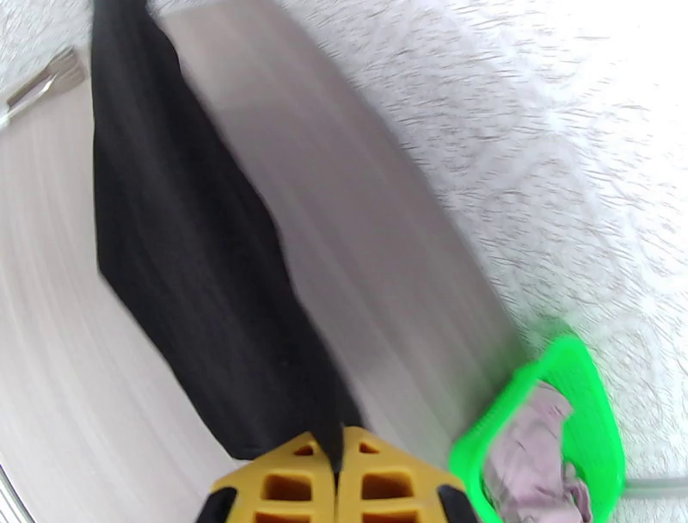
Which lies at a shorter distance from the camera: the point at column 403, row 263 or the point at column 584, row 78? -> The point at column 584, row 78.
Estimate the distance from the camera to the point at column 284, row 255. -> Approx. 39.9 cm.
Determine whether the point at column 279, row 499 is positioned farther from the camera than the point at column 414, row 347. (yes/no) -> No.
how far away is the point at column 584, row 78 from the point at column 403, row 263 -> Approx. 31.4 cm.
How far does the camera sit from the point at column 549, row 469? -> Approx. 39.4 cm.
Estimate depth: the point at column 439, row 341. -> Approx. 43.0 cm.
